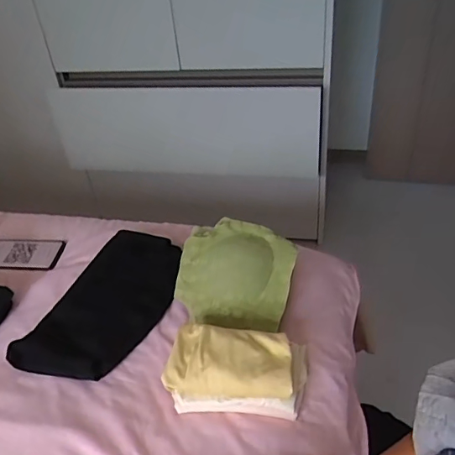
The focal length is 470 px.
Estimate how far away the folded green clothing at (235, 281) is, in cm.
76.6
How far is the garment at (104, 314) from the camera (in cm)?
78.3
